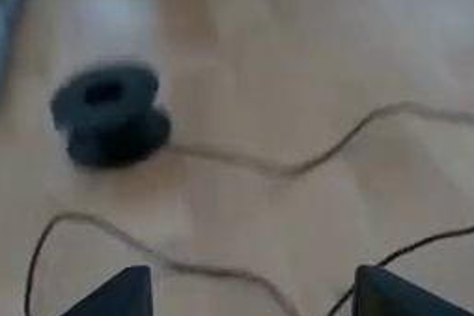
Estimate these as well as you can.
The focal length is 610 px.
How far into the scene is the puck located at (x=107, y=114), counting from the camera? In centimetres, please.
34.9
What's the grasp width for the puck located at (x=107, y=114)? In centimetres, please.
5.7
